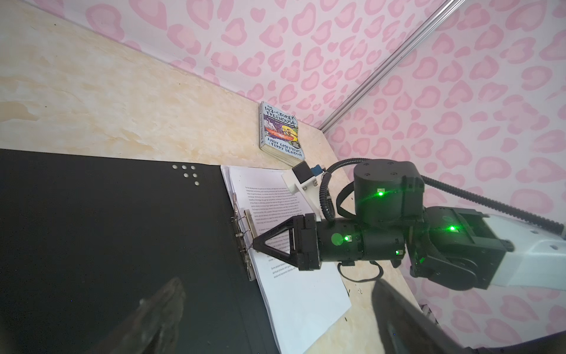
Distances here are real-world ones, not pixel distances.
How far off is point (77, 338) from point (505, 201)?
0.900 m

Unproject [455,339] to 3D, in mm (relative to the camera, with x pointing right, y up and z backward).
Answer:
(550, -463, -601)

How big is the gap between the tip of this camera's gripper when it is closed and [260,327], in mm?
232

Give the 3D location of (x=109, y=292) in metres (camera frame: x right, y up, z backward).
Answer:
(-0.167, -0.109, -0.199)

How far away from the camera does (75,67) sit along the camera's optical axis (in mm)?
307

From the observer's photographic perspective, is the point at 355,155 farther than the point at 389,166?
Yes

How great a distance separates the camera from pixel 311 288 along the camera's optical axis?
37.2cm

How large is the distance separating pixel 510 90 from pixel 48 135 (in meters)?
1.002

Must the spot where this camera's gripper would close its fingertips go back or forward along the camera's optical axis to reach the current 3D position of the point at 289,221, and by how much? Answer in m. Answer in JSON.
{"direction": "forward", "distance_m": 0.192}

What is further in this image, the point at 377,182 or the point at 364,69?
the point at 364,69

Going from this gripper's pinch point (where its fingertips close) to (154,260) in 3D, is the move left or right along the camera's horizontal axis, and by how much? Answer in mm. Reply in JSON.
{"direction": "left", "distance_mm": 144}

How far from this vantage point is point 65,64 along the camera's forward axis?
29.8 cm

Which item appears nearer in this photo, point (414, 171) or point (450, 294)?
point (414, 171)

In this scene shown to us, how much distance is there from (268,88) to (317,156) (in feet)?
0.908

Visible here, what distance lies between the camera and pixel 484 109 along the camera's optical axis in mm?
590

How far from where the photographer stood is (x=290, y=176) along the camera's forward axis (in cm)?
31.2

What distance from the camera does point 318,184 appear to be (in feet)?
1.038

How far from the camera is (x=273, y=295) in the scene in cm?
31.4

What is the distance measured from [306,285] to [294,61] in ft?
1.918

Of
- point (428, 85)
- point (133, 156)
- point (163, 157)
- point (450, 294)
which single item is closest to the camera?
point (133, 156)

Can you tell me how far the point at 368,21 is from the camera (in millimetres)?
607

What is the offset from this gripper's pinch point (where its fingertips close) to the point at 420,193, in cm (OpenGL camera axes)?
(15.5, 3.5, -11.6)

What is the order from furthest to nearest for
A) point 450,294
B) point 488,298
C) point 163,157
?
point 450,294, point 488,298, point 163,157

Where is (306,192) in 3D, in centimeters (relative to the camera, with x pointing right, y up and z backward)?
(4.8, -2.2, -30.9)

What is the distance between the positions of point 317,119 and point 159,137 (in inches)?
27.50

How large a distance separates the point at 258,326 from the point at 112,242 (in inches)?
8.21

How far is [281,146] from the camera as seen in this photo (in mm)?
535
